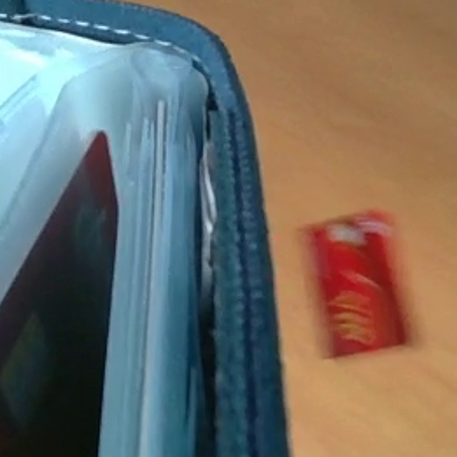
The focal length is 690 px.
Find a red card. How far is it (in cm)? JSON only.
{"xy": [351, 247], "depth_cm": 42.3}
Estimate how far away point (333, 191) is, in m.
0.438
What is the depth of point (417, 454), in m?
0.376
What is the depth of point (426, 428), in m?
0.378
